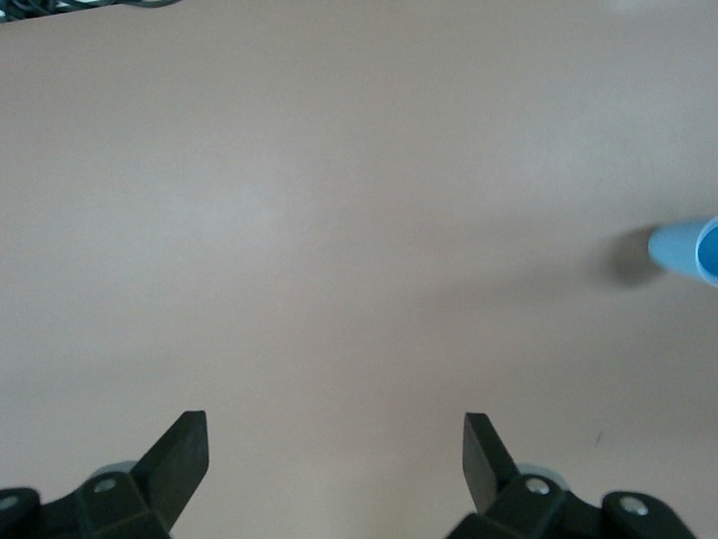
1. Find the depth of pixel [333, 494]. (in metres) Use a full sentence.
In this image, the depth of pixel [333, 494] is roughly 0.633 m.
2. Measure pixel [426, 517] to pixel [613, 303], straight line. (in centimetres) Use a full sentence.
The estimated distance from pixel [613, 303] to pixel [426, 517] is 40.6 cm.
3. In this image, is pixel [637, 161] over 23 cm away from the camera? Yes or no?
Yes
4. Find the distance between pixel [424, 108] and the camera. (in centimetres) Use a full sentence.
The camera is separated from pixel [424, 108] by 56.3 cm.
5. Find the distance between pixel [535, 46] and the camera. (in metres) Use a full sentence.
Pixel [535, 46] sits 0.552 m from the camera.
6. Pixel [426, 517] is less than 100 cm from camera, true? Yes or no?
Yes
